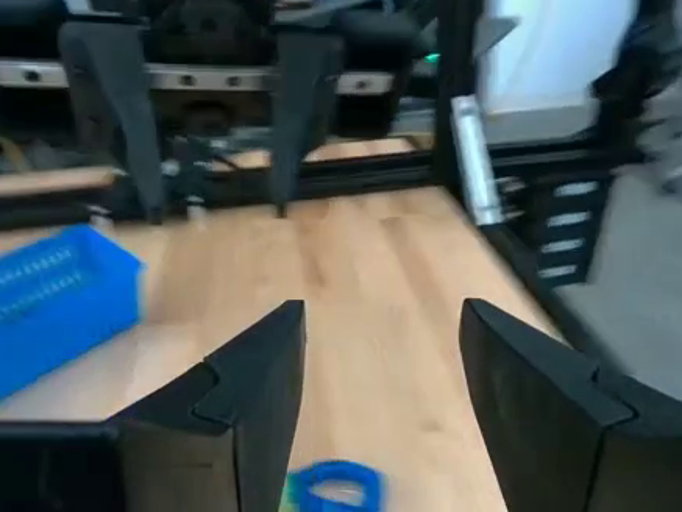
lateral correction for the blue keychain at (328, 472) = left
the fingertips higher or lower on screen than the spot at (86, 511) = higher
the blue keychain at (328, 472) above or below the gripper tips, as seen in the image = below
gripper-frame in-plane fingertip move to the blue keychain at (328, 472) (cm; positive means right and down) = -1.8, 18.1
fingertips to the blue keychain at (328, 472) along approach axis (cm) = 13.9
